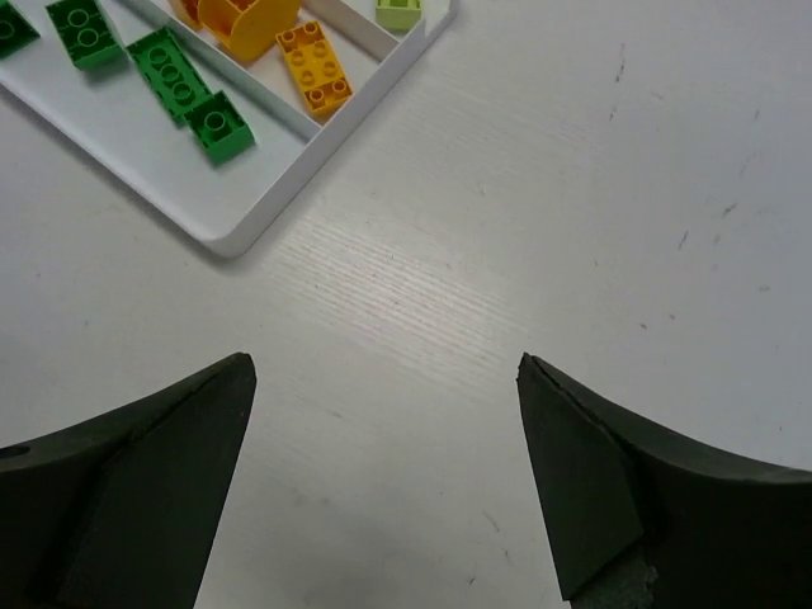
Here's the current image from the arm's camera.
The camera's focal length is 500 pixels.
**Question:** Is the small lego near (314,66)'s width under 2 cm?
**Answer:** No

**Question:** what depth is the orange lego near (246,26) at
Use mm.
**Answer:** 318 mm

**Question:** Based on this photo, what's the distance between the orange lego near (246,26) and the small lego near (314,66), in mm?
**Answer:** 48 mm

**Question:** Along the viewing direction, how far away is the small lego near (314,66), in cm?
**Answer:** 33.1 cm

